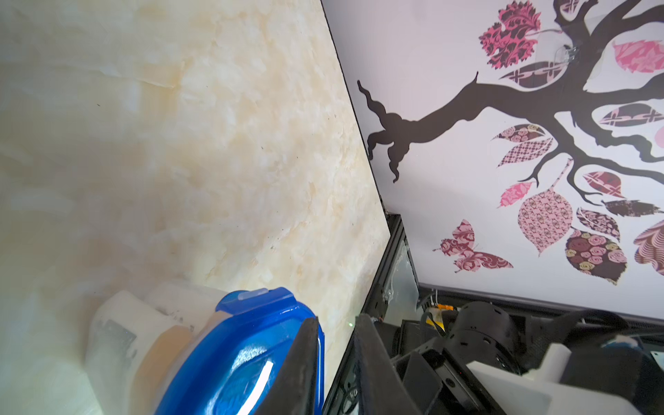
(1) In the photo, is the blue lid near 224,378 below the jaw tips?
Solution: yes
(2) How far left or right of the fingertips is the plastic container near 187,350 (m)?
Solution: 0.057 left
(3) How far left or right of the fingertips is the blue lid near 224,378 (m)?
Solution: 0.042 left
